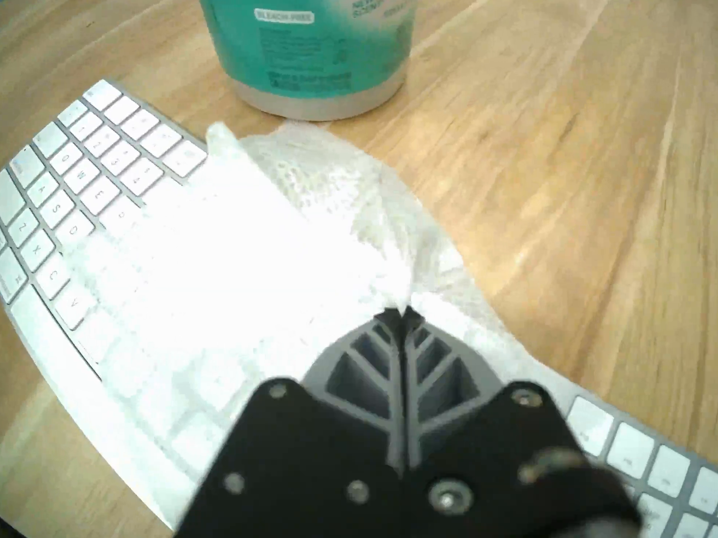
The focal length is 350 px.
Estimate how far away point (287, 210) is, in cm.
15.1
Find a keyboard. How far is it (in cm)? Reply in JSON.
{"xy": [85, 177], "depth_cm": 14.4}
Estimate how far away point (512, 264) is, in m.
0.151
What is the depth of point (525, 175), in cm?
17.8
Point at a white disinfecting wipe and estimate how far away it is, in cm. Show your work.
Position in the image: (293, 237)
Edges: (118, 474), (432, 218)
Size in pixels = sqrt((432 - 118)^2 + (474 - 218)^2) = 405 px
Physical size: about 15.2 cm
Depth = focal length * physical size / size in pixels = 350 * 15.2 / 405 = 13.1 cm
